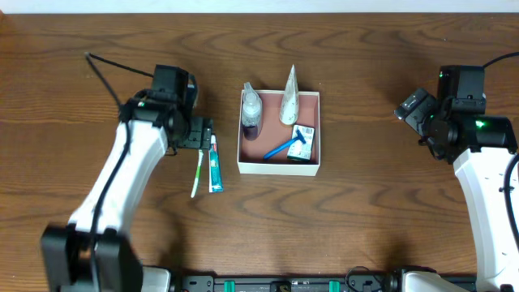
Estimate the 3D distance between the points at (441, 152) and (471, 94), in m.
0.161
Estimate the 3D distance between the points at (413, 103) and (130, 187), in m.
0.519
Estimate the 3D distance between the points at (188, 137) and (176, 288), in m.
0.295
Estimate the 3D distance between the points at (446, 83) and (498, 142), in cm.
13.0
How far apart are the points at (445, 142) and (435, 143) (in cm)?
17.4
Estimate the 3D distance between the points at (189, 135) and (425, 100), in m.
0.447
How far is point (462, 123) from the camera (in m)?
0.493
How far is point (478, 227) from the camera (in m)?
0.458
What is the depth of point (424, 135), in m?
0.668
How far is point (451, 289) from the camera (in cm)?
55.7
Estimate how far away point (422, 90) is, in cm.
68.6
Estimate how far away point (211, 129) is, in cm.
75.5
